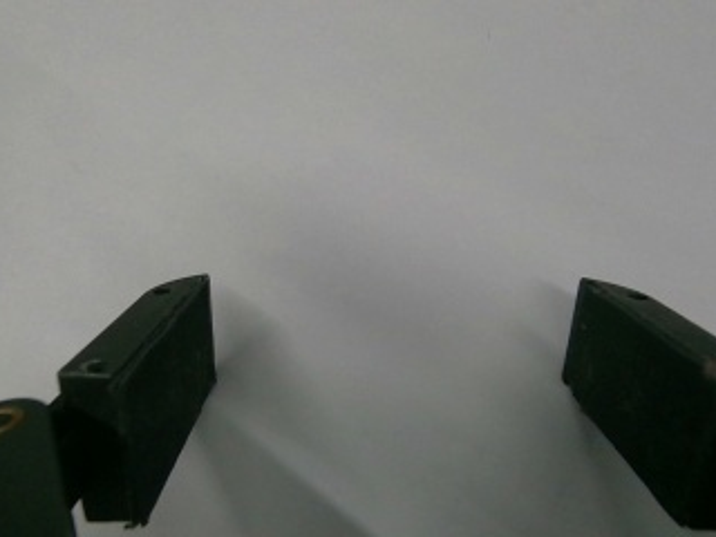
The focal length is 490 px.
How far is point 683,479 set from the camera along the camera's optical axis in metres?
0.07

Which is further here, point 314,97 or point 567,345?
point 314,97

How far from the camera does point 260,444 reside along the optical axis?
4.01 inches

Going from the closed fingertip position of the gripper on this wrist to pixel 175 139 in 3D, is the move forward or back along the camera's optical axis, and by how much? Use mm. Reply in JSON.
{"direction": "forward", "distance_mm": 23}

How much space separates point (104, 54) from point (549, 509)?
176 mm

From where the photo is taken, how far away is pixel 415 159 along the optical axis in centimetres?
13.4

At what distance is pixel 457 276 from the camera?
4.64 inches

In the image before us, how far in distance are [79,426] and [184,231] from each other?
6.8 cm

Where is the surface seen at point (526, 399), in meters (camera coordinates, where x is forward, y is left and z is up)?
(0.102, -0.035, -0.027)

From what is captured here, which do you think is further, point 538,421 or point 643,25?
point 643,25

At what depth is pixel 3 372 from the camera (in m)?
0.09

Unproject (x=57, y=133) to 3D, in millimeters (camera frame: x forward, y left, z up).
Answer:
(135, 86, 39)

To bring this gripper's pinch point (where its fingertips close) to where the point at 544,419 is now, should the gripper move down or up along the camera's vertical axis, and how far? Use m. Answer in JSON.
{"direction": "down", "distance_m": 0.024}

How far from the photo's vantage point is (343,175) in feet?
0.43

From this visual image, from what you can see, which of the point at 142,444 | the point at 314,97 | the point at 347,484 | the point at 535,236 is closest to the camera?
the point at 142,444

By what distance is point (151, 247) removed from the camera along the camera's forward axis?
100 millimetres

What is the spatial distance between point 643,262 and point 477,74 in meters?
0.07

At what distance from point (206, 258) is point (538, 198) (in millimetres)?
86

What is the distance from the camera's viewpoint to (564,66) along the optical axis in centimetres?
15.2

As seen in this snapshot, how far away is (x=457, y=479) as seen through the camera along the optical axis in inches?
3.96

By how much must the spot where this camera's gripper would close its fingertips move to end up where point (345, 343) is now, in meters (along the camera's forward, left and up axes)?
(-0.003, 0.008, -0.010)

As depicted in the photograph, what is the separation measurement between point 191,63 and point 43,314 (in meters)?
0.09

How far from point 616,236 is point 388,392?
0.231ft

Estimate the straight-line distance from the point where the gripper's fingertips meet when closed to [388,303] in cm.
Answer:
0.3

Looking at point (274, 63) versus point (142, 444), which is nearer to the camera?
point (142, 444)

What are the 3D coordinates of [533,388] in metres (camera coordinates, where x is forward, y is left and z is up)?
(0.099, -0.035, -0.024)

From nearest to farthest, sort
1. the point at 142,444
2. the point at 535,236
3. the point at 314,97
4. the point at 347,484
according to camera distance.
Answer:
the point at 142,444, the point at 347,484, the point at 535,236, the point at 314,97
